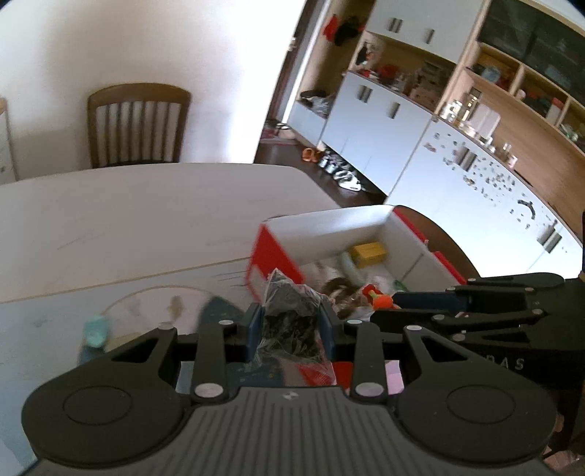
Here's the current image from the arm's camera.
What's the camera depth reading for the spot at pixel (297, 127) (inches)?
115.4 inches
Would you say the spot at pixel (393, 88) or the spot at pixel (128, 196) is farther from the camera?
the spot at pixel (393, 88)
What depth does the camera see the spot at pixel (401, 153) at (inches)?
77.4 inches
Find the distance between the spot at pixel (161, 261) and the camera. (in inches)
14.4 inches
How far from the camera would you say the spot at pixel (187, 169) is (inches)?
21.6 inches
Please tell me the depth of the spot at pixel (385, 301) as seen from the camera. (in inches)
6.8 inches
